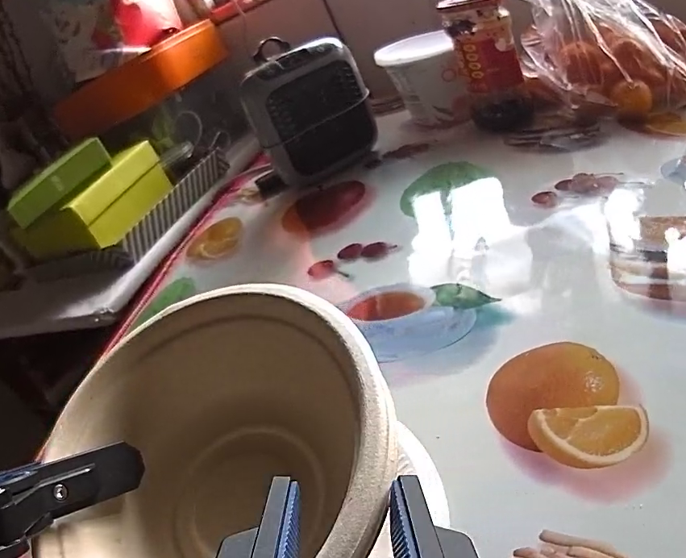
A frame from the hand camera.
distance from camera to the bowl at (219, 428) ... 190 mm
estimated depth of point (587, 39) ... 396 mm
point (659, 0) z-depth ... 486 mm
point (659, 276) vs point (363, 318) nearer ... point (659, 276)
